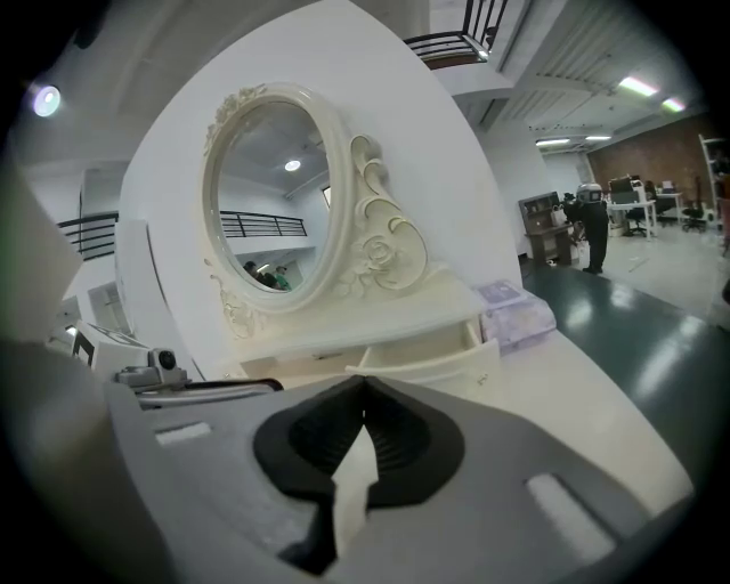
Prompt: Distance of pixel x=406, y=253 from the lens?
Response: 312 mm.

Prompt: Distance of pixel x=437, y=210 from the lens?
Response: 302 mm.

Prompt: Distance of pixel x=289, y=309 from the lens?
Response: 408 mm.

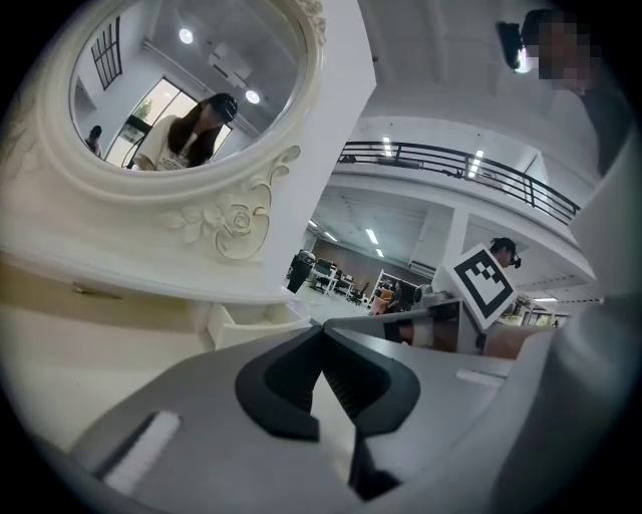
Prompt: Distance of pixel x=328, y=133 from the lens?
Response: 441 mm.

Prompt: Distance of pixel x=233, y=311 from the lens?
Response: 218 mm.

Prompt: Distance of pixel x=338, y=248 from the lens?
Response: 5359 mm.

